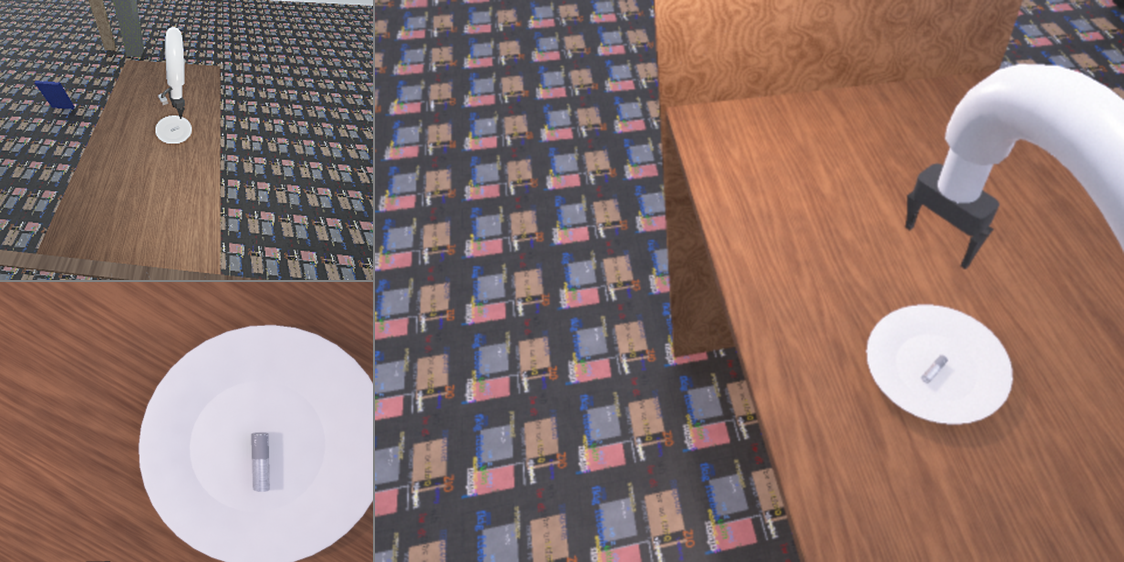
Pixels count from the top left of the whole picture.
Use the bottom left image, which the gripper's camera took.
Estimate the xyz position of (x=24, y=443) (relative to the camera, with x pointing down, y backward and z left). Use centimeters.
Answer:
(1.9, -32.1, 15.0)

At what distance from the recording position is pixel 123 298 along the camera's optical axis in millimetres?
310

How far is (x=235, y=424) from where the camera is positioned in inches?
12.82

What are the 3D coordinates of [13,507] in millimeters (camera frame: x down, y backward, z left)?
(82, -328, 165)

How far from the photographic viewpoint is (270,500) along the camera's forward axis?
1.103 ft

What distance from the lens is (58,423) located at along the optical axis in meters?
0.321

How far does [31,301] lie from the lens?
1.004ft

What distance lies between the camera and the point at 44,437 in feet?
1.054

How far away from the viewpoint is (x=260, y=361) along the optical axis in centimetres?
31.4

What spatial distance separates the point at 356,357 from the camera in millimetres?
328

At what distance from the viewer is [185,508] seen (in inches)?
12.74

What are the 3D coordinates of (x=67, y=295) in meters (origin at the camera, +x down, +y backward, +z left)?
(-0.109, -0.307, 0.103)
